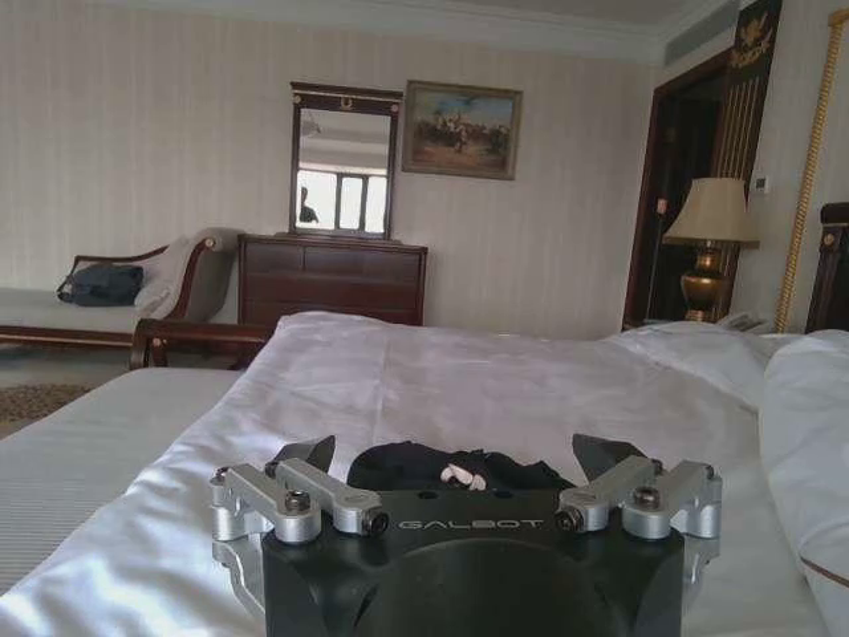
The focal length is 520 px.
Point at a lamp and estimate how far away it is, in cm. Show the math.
Position in the image: (714, 219)
Opposite edges: (695, 179), (722, 289)
Size in pixels = √((722 - 695)² + (289 - 179)²) = 113 px
Physical size ≈ 55.9 cm
Depth = focal length · physical size / size in pixels = 520 · 55.9 / 113 = 257.2 cm
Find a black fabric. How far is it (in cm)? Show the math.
Position in the image: (101, 284)
Opposite edges: (61, 284), (141, 284)
Size in pixels = 141 - 61 = 80 px
Physical size ≈ 49.9 cm
Depth = focal length · physical size / size in pixels = 520 · 49.9 / 80 = 324.4 cm
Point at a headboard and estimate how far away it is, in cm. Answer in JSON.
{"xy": [829, 299], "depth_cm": 207.6}
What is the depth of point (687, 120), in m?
3.537
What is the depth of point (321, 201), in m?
3.618
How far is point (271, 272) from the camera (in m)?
3.225
